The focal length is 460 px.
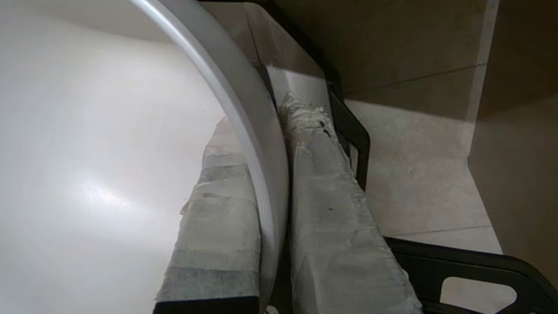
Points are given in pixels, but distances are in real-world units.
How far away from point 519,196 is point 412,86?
0.392m

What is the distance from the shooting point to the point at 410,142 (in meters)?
0.964

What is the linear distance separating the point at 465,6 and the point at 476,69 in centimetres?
11.9

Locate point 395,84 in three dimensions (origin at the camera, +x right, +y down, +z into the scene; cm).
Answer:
(22.7, -14.5, 93.4)

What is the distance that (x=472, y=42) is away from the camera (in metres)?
0.880

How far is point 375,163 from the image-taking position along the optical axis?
99.0 cm

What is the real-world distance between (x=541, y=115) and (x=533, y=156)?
4.6 cm

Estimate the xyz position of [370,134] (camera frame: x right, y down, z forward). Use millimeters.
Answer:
(186, -46, 972)

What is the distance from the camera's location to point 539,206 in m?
0.515

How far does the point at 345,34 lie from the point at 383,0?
93 millimetres

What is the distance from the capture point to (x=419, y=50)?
904 millimetres

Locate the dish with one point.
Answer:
(45, 156)

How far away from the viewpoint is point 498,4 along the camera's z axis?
0.806 metres

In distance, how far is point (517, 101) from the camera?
0.635 metres

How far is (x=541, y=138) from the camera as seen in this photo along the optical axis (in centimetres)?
52.9
